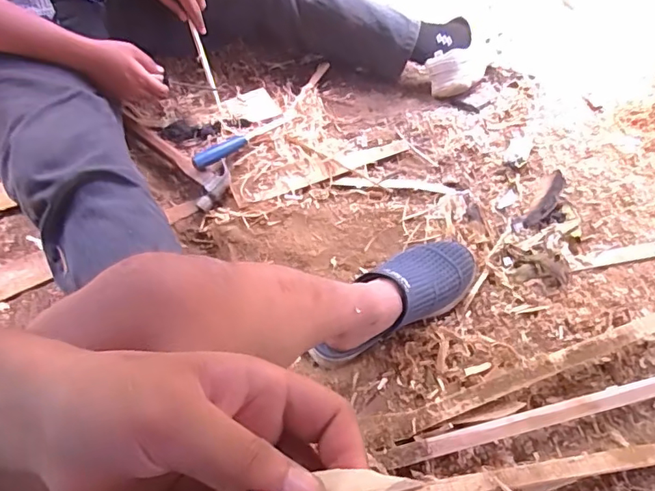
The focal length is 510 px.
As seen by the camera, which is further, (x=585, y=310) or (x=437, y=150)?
(x=437, y=150)

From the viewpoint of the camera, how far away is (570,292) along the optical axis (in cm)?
74.8

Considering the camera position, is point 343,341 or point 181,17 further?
point 181,17

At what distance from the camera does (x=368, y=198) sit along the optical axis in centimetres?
87.7

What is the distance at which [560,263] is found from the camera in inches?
30.38

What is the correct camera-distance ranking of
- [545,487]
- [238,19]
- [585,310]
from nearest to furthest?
[545,487] < [585,310] < [238,19]

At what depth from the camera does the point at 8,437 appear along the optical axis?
20.9 centimetres

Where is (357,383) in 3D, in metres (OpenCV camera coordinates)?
(0.040, 0.182, 0.675)

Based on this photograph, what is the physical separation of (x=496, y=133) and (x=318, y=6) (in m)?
0.419

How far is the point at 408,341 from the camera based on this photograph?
691 millimetres

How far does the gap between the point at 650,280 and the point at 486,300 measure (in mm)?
245

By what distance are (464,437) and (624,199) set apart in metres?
0.497

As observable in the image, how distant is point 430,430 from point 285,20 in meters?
0.808

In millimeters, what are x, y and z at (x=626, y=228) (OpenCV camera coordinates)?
(473, -26, 811)

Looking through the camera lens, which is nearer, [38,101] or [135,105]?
[38,101]

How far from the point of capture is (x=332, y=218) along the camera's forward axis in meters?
0.853

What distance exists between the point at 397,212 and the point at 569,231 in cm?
26.9

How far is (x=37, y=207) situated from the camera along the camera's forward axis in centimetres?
71.8

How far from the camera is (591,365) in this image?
0.683 m

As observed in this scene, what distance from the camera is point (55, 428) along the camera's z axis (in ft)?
0.605

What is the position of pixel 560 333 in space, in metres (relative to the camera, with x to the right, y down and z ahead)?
(0.324, 0.123, 0.711)

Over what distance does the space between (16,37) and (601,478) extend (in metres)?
1.033

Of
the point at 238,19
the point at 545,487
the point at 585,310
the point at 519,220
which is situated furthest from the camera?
the point at 238,19
